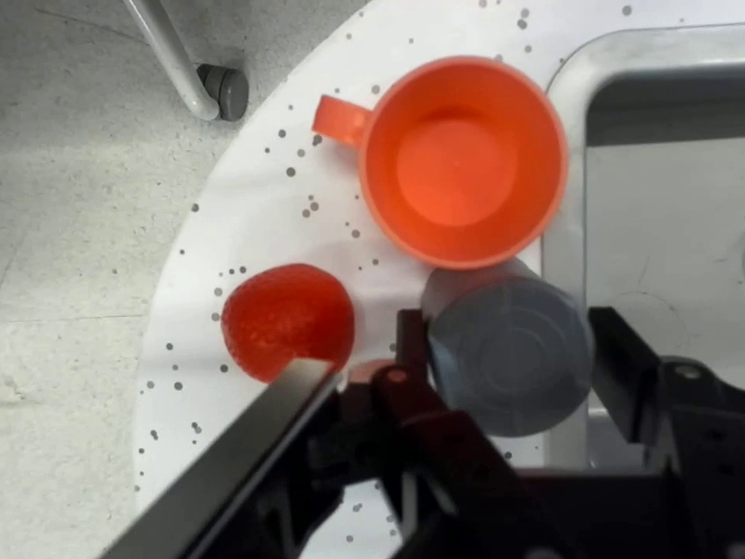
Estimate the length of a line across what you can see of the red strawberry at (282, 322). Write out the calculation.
True span ≈ 4.2 cm
Edges: (223, 334), (354, 308)
Span in the image = √((354 - 223)² + (334 - 308)²) = 134 px
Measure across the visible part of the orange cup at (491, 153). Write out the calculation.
True span ≈ 5.6 cm
Edges: (364, 195), (561, 131)
Span in the image = √((561 - 364)² + (195 - 131)²) = 207 px
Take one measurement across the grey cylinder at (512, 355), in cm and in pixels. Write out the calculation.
True span ≈ 4.1 cm
Edges: (488, 285), (538, 432)
Span in the image = √((538 - 488)² + (432 - 285)²) = 155 px
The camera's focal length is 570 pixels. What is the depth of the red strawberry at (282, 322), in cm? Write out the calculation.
Depth = focal length × true span / span in the image = 570 × 4.2 / 134 = 17.9 cm
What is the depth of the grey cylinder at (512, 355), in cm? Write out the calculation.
Depth = focal length × true span / span in the image = 570 × 4.1 / 155 = 15.1 cm
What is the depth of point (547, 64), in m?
0.190
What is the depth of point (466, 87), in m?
0.169
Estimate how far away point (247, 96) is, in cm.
73.9
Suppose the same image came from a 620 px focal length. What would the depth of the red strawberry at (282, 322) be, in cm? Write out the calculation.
Depth = focal length × true span / span in the image = 620 × 4.2 / 134 = 19.4 cm
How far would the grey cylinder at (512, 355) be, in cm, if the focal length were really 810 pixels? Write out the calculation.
Depth = focal length × true span / span in the image = 810 × 4.1 / 155 = 21.4 cm
